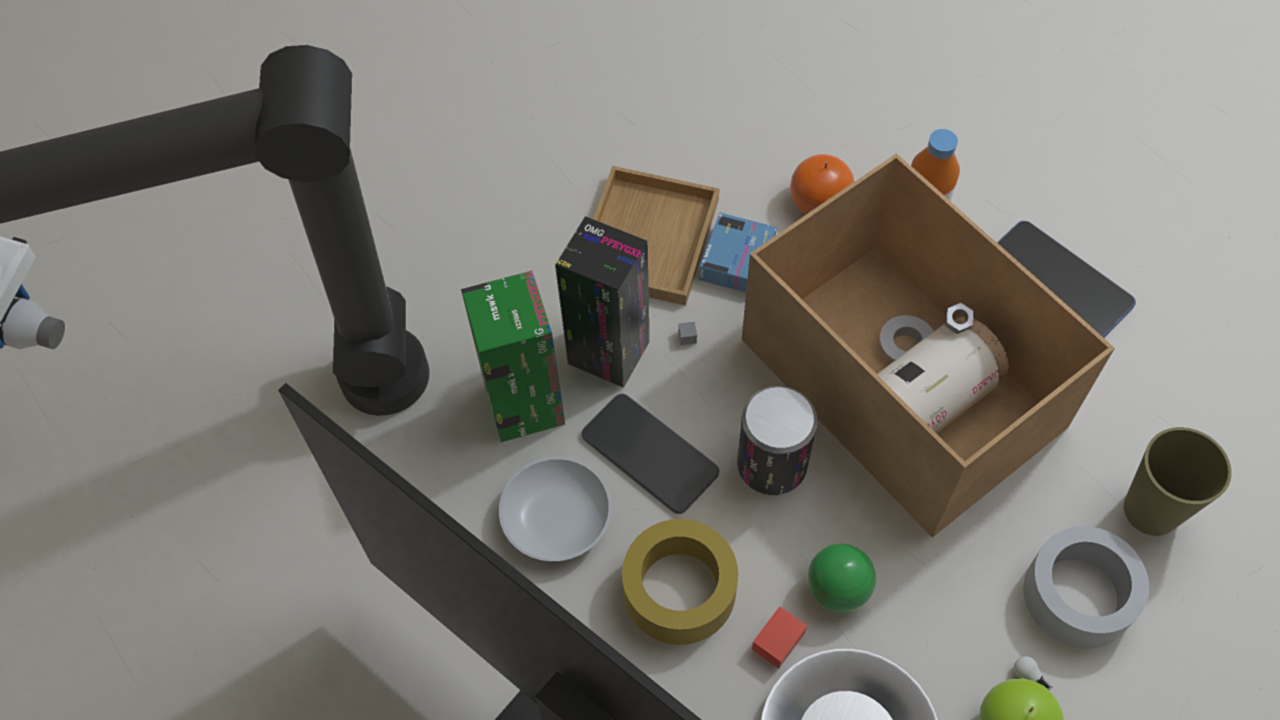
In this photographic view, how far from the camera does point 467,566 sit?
966 millimetres

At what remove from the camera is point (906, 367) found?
1.361m

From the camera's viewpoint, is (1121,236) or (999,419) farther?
(1121,236)

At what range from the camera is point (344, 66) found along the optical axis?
1.085 meters

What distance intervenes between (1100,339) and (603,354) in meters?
0.496

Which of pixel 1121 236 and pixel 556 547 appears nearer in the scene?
pixel 556 547

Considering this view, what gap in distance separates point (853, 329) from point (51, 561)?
87.8 centimetres

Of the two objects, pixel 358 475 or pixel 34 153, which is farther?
pixel 34 153

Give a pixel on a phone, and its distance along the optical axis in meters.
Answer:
(1069, 277), 1.503 meters

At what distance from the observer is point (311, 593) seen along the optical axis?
1.343 metres

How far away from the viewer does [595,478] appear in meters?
1.376

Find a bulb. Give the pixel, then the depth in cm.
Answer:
(1029, 671), 127.1 cm

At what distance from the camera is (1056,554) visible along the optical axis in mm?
1300

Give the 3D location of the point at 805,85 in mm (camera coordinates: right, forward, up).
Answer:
(205, 1657, 340)

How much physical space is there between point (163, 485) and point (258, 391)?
140 millimetres

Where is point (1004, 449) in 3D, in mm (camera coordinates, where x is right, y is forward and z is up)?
(347, 1274, -85)

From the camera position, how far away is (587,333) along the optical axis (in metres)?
1.384

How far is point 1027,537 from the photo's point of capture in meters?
1.360

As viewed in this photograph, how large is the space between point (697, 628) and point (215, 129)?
2.053ft
